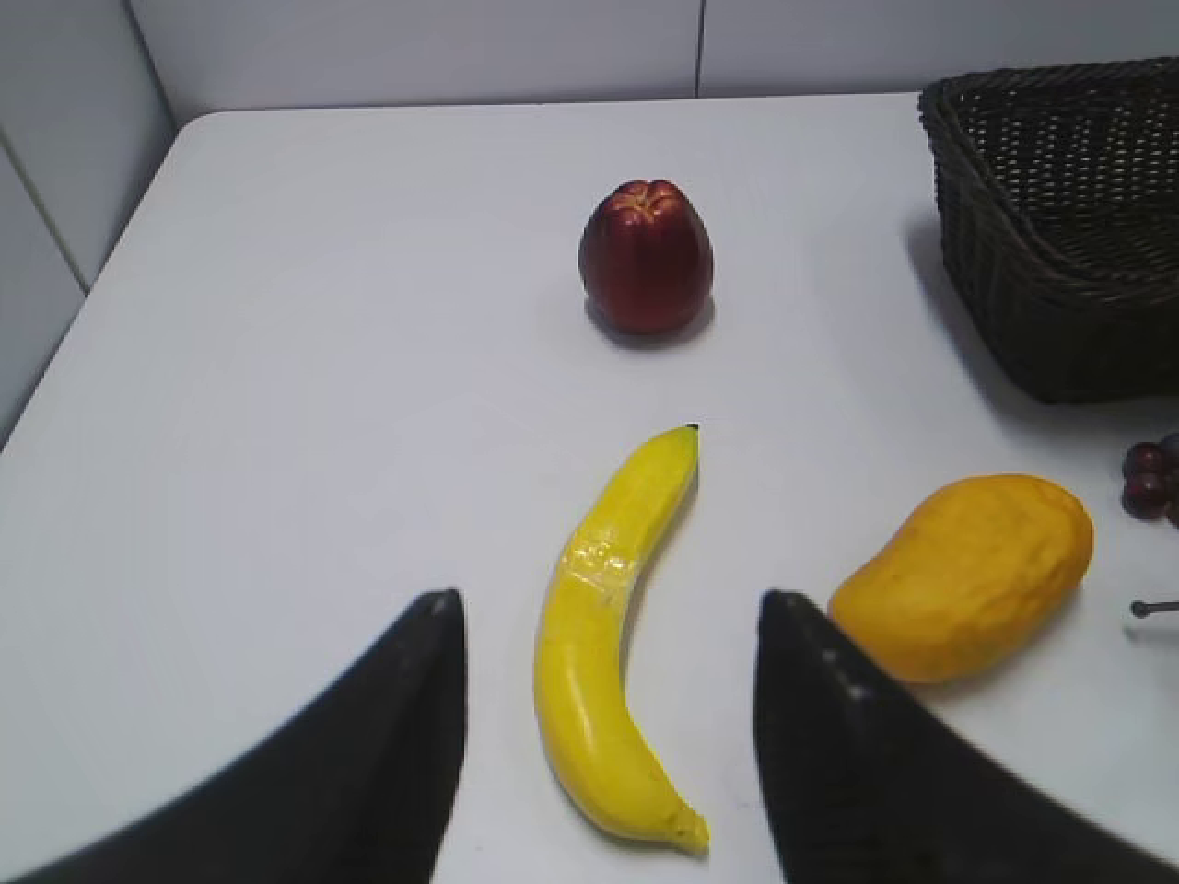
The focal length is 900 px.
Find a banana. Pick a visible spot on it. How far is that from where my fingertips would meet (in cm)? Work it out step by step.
Where the fingertips would meet: pixel (606, 650), depth ≈ 12.0 cm
Banana: pixel (612, 638), depth ≈ 34.8 cm
Ahead = object depth − fingertip depth = 34.8 − 12.0 = 22.8 cm
Right of the fingertips ≈ 0.6 cm
Down from the fingertips ≈ 5.5 cm
Distance = √(ahead² + right² + down²) = √(22.8² + 0.6² + 5.5²) = 23.5 cm
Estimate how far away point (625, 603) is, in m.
0.361
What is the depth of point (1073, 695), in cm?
35.4
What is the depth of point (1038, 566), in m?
0.339
